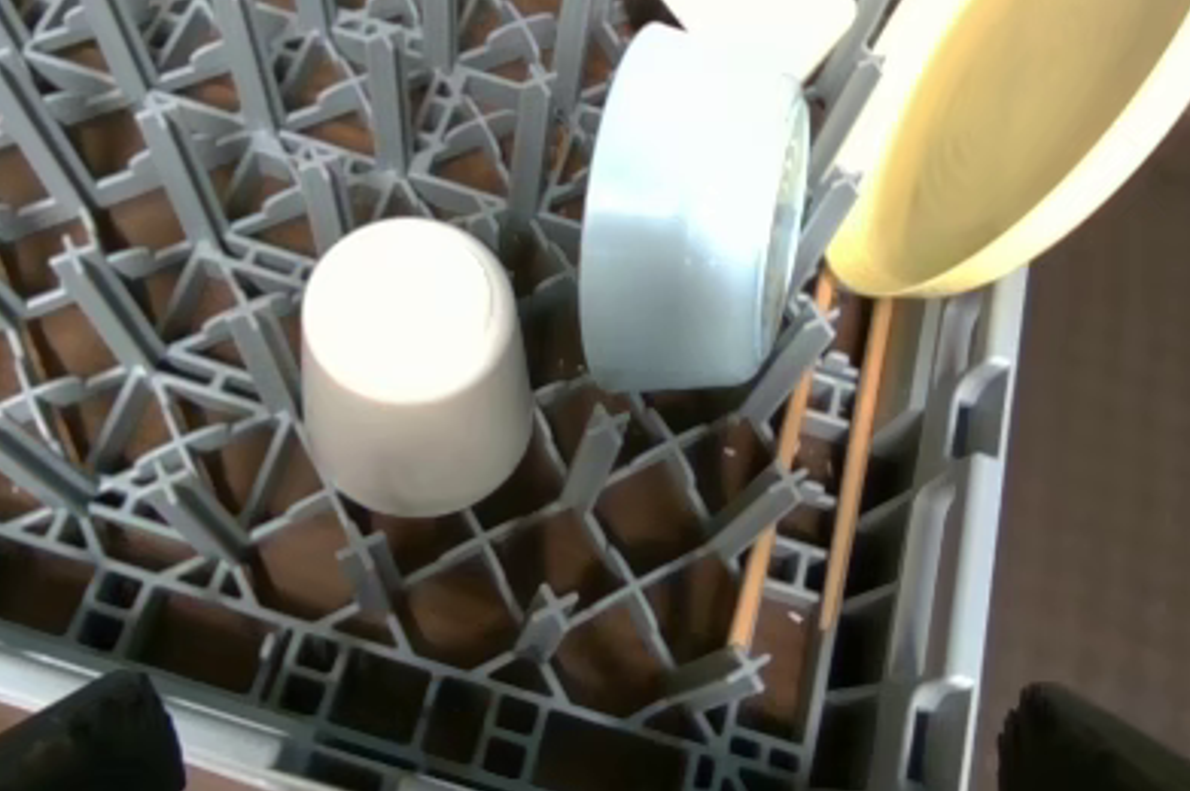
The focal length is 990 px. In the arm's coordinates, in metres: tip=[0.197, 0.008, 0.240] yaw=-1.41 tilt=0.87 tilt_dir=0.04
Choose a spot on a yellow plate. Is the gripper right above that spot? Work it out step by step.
Yellow plate: at (1063, 16)
Where the gripper would land: (483, 777)
Error right in the image ≈ 0.181 m
Error up in the image ≈ 0.240 m
Image right, in the arm's axes = (cos(yaw), sin(yaw)) = (cos(-1.41), sin(-1.41)) = (0.160, -0.987)
Image up, in the arm's axes = (-sin(yaw), cos(yaw)) = (0.987, 0.160)
Move = error right × image right + error up × image up = 0.181 × (0.160, -0.987) + 0.240 × (0.987, 0.160) = (0.266, -0.140) m
Target = tip + move = (0.197, 0.008) + (0.266, -0.140) = (0.463, -0.132) m
Length of the move = √(0.266² + (-0.140)²) = 0.301 m
Lined up (within 0.02 m)? 0.301 ≥ 0.02, so no
